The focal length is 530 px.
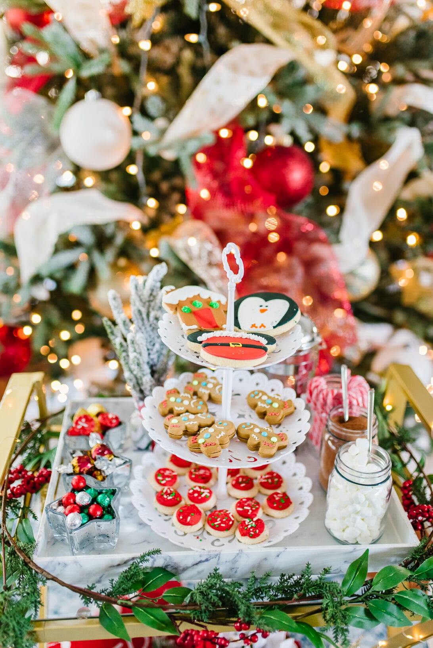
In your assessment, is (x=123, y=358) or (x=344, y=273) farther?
(x=344, y=273)

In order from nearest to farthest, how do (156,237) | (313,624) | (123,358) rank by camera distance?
(313,624), (123,358), (156,237)

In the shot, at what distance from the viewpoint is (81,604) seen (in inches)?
43.9

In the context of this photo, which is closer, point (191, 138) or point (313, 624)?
point (313, 624)

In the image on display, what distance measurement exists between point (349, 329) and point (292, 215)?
1.39 ft

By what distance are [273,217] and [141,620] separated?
126 cm

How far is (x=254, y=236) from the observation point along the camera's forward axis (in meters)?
1.78

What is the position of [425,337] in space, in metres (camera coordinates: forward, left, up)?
(2.19, -0.85, -0.05)

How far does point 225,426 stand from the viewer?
93cm

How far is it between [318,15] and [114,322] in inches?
50.1

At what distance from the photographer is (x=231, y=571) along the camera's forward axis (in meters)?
0.92

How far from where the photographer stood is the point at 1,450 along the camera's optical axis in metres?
1.02

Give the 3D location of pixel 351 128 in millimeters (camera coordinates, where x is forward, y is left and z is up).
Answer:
(1771, -446, 647)

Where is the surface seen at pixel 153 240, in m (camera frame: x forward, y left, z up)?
(1.89, 0.22, 0.30)

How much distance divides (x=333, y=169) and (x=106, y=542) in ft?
5.38

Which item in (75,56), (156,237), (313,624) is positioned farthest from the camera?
(156,237)

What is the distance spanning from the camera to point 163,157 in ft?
6.04

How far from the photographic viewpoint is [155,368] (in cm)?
115

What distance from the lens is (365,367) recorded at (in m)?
2.20

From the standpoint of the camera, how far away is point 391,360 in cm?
213

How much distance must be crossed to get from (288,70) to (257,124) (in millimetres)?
270

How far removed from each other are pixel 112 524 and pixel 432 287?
1.58m
